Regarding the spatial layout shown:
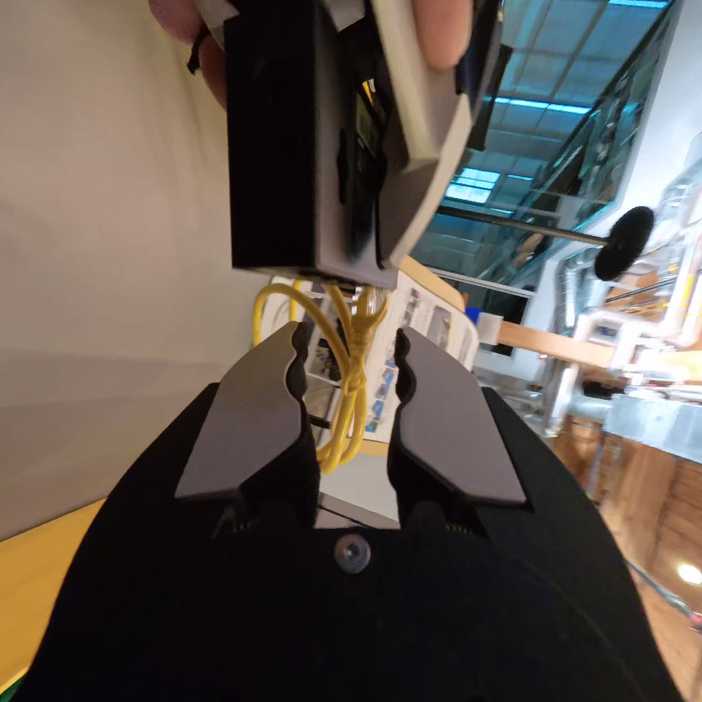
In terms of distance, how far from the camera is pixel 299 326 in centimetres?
12.1

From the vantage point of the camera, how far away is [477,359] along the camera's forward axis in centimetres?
407.1

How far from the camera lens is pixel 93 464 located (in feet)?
0.816

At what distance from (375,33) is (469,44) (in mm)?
33

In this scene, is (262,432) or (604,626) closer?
(604,626)

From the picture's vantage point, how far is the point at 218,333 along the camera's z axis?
1.198ft

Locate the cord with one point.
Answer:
[355,380]

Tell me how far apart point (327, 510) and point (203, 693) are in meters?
5.502

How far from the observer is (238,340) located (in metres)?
0.414

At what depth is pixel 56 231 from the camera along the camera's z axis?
0.180 m

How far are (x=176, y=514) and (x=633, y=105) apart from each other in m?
5.858

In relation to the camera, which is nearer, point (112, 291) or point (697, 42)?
point (112, 291)

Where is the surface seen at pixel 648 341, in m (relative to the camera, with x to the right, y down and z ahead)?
(2.438, -0.080, 2.417)

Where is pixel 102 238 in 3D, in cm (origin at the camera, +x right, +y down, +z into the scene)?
(-17.4, -7.9, 20.7)

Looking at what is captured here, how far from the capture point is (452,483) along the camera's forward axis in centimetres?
6.4

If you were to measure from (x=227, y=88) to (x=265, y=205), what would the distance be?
0.026 metres

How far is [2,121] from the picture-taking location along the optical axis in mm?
147

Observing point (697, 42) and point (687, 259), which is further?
point (697, 42)
